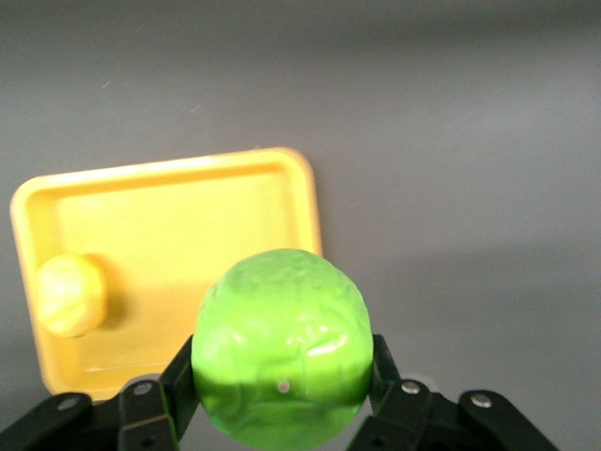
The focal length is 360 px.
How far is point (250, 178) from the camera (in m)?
0.423
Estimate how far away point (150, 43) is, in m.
0.408
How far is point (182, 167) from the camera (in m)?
0.397
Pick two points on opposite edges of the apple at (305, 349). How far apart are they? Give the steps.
True span ≈ 6.5 cm
Edges: (192, 349), (373, 349)
Span in the image = 373 − 192 = 181 px
